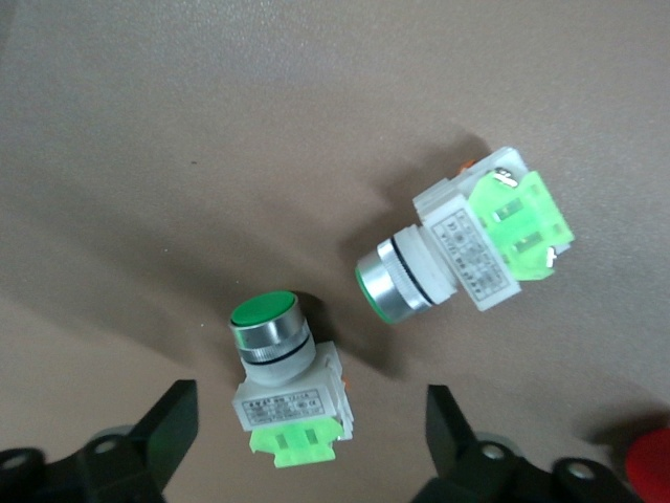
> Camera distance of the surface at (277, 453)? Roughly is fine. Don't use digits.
Sixteen centimetres.
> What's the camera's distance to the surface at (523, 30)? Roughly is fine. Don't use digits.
Thirteen centimetres.
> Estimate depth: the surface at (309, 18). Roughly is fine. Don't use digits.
Thirteen centimetres.
